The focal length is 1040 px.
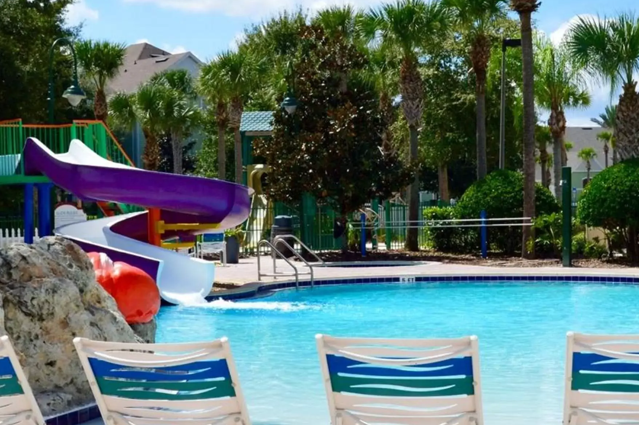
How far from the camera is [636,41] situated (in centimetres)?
2551

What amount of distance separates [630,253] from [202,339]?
13377 millimetres

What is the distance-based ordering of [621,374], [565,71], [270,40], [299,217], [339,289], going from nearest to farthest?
1. [621,374]
2. [339,289]
3. [299,217]
4. [565,71]
5. [270,40]

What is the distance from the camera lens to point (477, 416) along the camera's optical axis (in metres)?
3.96

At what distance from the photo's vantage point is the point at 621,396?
399 centimetres

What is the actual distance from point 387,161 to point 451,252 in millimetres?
3138

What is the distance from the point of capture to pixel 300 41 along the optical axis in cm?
3257

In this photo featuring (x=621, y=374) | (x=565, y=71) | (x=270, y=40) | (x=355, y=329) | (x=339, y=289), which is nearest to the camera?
(x=621, y=374)

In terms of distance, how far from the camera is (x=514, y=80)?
47109mm

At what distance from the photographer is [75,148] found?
2055 centimetres

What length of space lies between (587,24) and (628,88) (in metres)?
2.02

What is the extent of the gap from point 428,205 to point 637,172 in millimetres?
16023

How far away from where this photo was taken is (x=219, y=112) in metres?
37.2

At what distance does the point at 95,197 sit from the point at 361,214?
1077 centimetres

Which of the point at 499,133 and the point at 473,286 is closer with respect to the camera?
the point at 473,286

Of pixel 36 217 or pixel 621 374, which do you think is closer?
pixel 621 374

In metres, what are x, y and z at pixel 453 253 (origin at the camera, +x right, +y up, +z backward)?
(3.72, -1.14, -28.63)

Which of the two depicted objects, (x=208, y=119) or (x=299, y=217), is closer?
(x=299, y=217)

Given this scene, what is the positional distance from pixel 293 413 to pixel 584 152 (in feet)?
232

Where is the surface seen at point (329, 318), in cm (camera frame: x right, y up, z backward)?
(16, -170, -1660)

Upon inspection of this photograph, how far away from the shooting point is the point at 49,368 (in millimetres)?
8263

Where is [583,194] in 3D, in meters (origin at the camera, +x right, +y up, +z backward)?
(6.33, 0.44, -24.52)

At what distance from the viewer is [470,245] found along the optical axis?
28.2m
